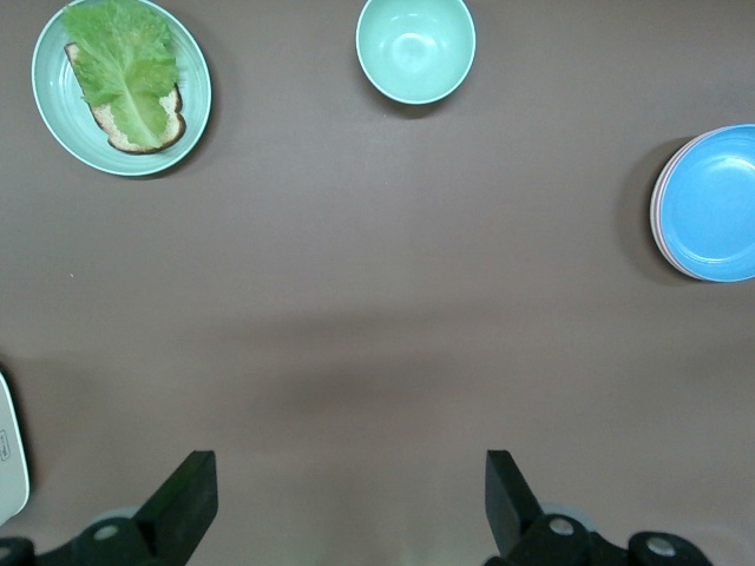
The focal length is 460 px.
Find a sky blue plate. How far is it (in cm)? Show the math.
Pixel: (706, 209)
Opposite edges: (706, 136), (706, 278)
Span in the image = 278 - 136 = 142 px
Physical span ≈ 18.3 cm
Distance from the camera = focal length · physical span / span in the image = 460 · 18.3 / 142 = 59.3 cm
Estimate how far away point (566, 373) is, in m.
0.637
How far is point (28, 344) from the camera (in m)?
0.589
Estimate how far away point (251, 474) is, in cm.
63.6
